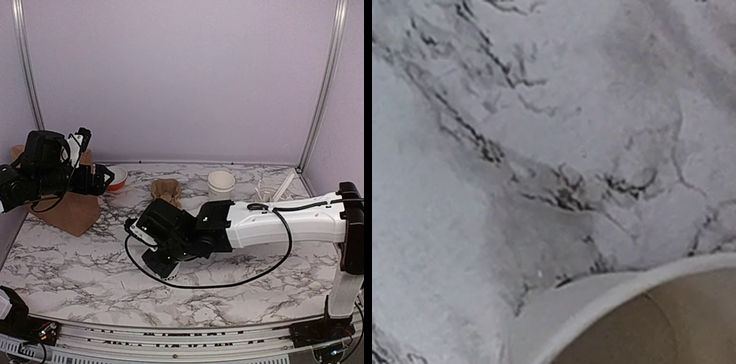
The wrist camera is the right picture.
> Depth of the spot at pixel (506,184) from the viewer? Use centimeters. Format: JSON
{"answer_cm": 20.5}
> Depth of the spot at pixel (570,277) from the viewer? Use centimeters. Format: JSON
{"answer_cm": 20.7}
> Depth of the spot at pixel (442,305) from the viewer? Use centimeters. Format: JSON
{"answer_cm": 19.9}
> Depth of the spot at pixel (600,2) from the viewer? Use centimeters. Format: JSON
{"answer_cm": 21.5}
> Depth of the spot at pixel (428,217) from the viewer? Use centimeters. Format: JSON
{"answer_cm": 20.0}
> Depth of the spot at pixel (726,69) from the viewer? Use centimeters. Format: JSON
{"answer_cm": 22.2}
